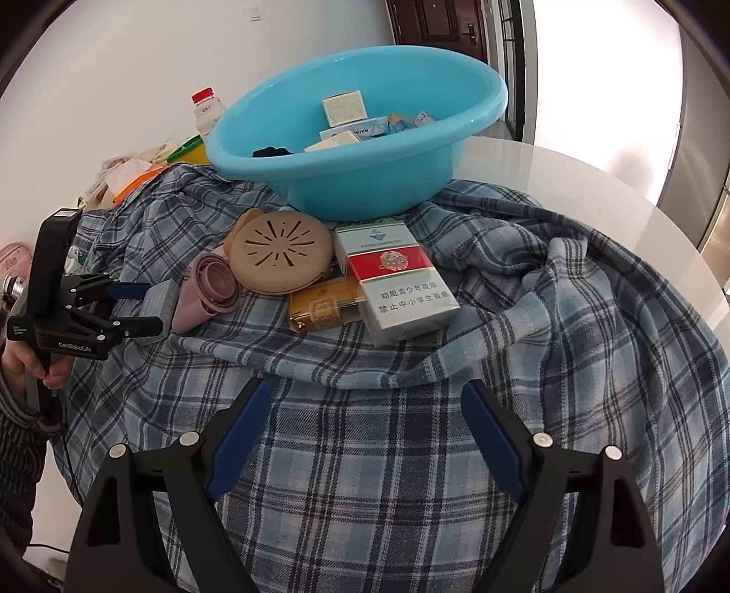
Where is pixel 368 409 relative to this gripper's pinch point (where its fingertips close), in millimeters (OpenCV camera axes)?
(2, 24, 29)

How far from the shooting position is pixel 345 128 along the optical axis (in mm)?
298

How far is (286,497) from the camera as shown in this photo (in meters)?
0.134

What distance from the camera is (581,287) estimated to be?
15.2cm

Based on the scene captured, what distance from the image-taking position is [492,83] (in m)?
0.174

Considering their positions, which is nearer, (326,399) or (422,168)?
(326,399)

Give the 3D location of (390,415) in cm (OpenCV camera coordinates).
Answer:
(1.6, 6.5, 15.7)

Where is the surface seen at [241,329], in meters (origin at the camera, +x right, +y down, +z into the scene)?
(-0.103, 0.019, 0.220)

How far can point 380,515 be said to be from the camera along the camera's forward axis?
0.402 ft

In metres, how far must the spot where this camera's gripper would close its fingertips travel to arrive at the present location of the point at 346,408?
0.040

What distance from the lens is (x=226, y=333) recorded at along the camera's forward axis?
220 millimetres

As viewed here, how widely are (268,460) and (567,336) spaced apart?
7.99 inches

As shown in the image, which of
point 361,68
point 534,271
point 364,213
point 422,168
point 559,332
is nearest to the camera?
point 559,332

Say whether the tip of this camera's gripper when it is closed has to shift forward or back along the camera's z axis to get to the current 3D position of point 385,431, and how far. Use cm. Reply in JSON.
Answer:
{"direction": "forward", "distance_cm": 2.4}

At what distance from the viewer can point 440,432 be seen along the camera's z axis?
145 mm

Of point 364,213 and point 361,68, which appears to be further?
point 361,68

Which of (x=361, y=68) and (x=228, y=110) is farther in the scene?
(x=361, y=68)

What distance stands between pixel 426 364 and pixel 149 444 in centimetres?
22.7

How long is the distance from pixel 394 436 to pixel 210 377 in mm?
151

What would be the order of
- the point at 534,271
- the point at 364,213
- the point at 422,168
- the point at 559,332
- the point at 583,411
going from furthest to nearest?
the point at 364,213, the point at 422,168, the point at 534,271, the point at 559,332, the point at 583,411

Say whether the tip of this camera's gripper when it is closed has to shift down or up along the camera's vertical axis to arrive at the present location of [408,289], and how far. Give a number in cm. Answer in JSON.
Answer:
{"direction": "up", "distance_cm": 4.7}

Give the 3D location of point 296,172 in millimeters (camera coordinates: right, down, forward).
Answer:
(-42, -85, 159)

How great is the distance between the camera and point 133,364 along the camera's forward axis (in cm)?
20.1

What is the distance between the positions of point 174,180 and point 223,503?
0.439 meters

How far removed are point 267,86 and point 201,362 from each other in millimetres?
347

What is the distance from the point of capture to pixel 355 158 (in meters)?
0.150

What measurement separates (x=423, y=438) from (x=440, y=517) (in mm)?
49
